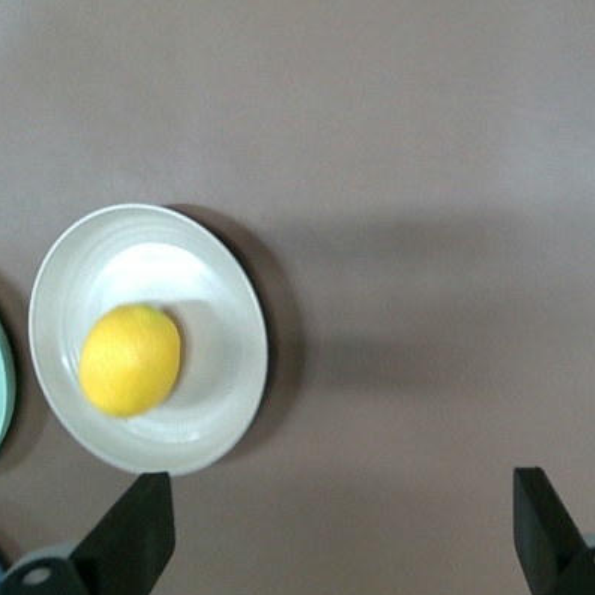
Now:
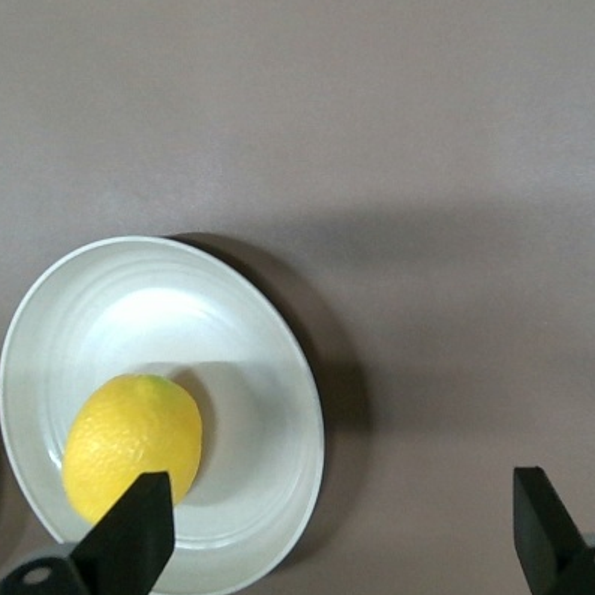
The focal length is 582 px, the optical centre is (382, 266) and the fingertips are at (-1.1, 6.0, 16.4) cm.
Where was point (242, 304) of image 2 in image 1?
[213, 258]
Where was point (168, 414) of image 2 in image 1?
[156, 332]
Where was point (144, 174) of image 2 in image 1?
[143, 159]
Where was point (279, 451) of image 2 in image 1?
[237, 368]
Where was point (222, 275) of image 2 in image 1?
[200, 235]
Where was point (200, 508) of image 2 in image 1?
[176, 410]
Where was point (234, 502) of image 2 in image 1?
[200, 406]
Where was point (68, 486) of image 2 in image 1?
[82, 380]
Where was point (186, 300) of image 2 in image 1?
[172, 253]
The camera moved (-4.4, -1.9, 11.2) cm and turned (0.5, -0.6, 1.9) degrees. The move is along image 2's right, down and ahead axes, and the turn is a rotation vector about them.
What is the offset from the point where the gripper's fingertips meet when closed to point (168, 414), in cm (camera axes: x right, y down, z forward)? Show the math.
Same point in image 1: (156, 332)
Lens distortion: small
Corrected for the turn = (156, 332) rotated by (-0.5, 0.6, -1.9) degrees = (165, 344)
Shift in y = 344 - 414 = -70 px
Pixels from centre = 344 - 266 = 78 px
Depth = (focal length × move down - pixels from centre × move ahead) / shift = (582 × (-1.9) - 78 × 11.2) / (-70) = (-1105.8 - 873.6) / (-70) = -1979.4 / (-70) = 28.3 cm
Right of the camera = (x - centre x) × depth / focal length = (168 - 382) × 28.3 / 582 = -10.4 cm
Down from the camera = (y - centre y) × depth / focal length = (414 - 266) × 28.3 / 582 = 7.2 cm
From the fingertips = (right, down, depth) - fingertips = (-10.4, 7.2, 28.3) - (-1.1, 6.0, 16.4) = (-9.3, 1.2, 11.9) cm
Between the fingers? no
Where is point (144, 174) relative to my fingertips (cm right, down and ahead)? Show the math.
Same point in image 1: (143, 159)
Lens distortion: small
Corrected for the turn = (143, 159) rotated by (-0.5, 0.6, -1.9) degrees = (147, 173)
Shift in x = 147 - 144 = 3 px, too small to triangulate
Estimated depth ≈ 32.2 cm
Right of the camera = (x - centre x) × depth / focal length = (144 - 382) × 32.2 / 582 = -13.2 cm
Down from the camera = (y - centre y) × depth / focal length = (174 - 266) × 32.2 / 582 = -5.1 cm
From the fingertips = (right, down, depth) - fingertips = (-13.2, -5.1, 32.2) - (-1.1, 6.0, 16.4) = (-12.1, -11.1, 15.8) cm
Between the fingers? no
